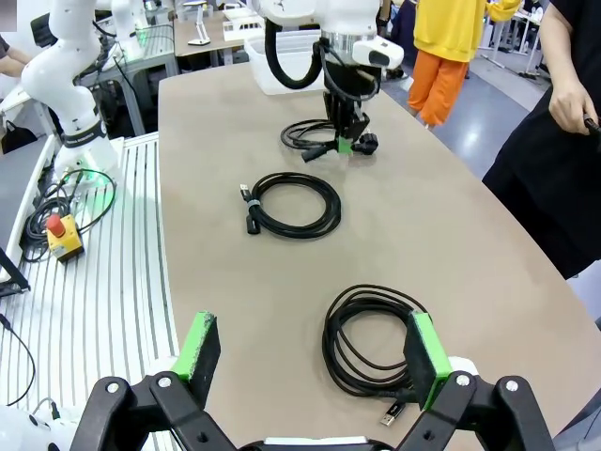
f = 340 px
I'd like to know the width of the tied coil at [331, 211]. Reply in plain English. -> About 149 mm.
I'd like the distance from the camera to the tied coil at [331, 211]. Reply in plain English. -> That's 532 mm.
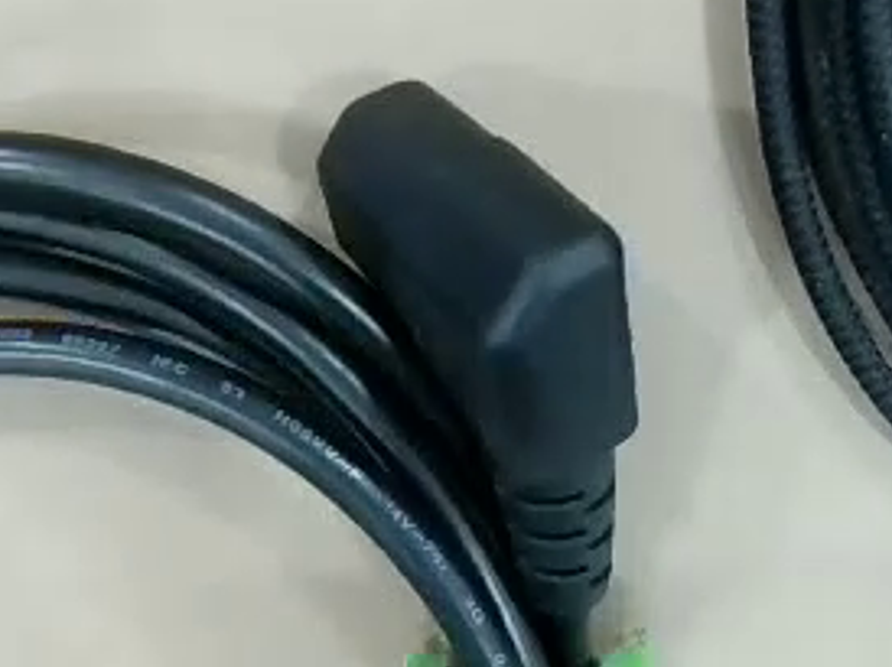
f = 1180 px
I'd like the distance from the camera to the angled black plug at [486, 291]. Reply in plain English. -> That's 102 mm.
